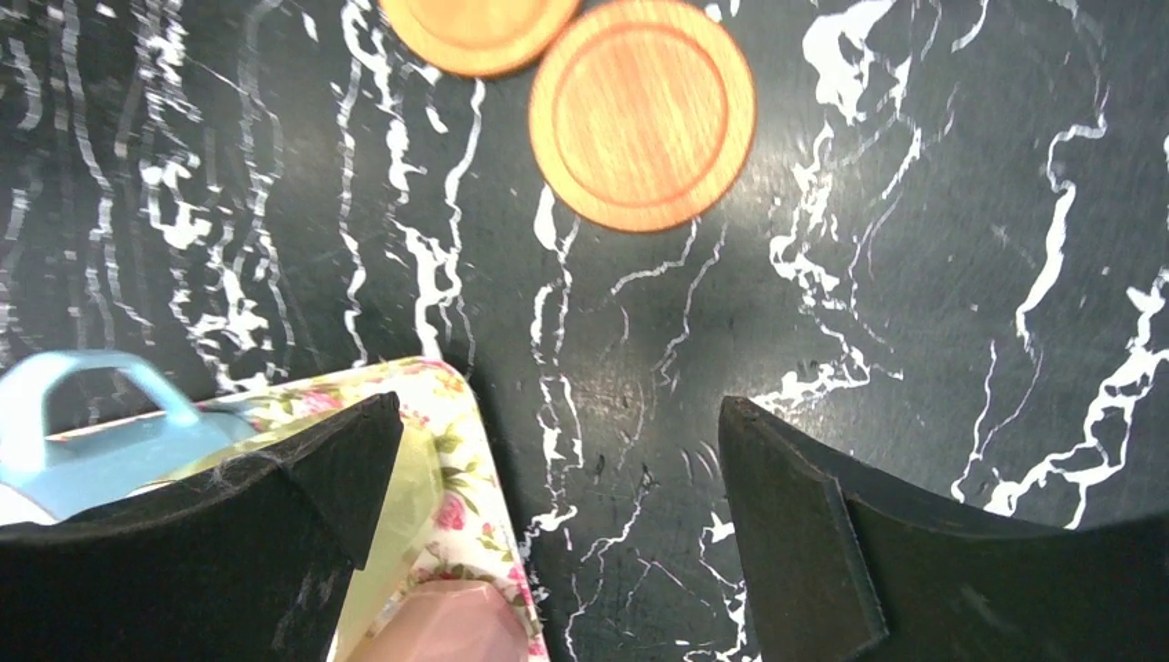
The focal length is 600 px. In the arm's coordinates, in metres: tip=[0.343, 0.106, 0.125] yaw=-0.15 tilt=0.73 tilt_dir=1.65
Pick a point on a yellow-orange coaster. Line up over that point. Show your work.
Yellow-orange coaster: pixel (643, 90)
Going straight down, the gripper lands at: (615, 335)
Gap right in the picture ≈ 0.011 m
Gap up in the picture ≈ 0.100 m
Picture right, in the arm's axes = (cos(yaw), sin(yaw)) = (cos(-0.15), sin(-0.15)) = (0.989, -0.149)
Picture up, in the arm's axes = (-sin(yaw), cos(yaw)) = (0.149, 0.989)
Move = gap right * picture right + gap up * picture up = 0.011 * (0.989, -0.149) + 0.100 * (0.149, 0.989) = (0.026, 0.097) m
Goal = tip + move = (0.343, 0.106) + (0.026, 0.097) = (0.369, 0.203) m
Distance to move = sqrt(0.026^2 + 0.097^2) = 0.100 m
Lined up before the move (within 0.02 m)? 0.100 >= 0.02, so no
